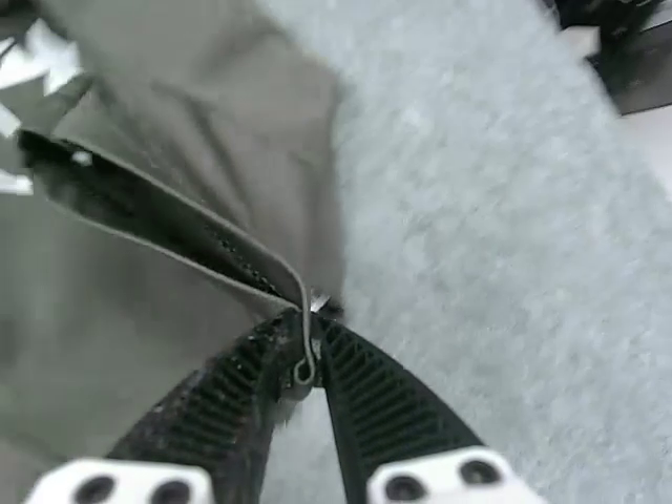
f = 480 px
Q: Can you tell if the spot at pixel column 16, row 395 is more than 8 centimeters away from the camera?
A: yes
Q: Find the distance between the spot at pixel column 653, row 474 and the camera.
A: 31.8 centimeters
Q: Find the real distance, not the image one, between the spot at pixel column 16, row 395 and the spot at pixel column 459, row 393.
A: 20.5 centimeters
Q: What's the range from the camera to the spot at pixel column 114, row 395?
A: 18.0 centimeters
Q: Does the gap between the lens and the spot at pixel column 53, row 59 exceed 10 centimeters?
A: yes
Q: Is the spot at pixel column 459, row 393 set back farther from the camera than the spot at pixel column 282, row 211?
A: yes
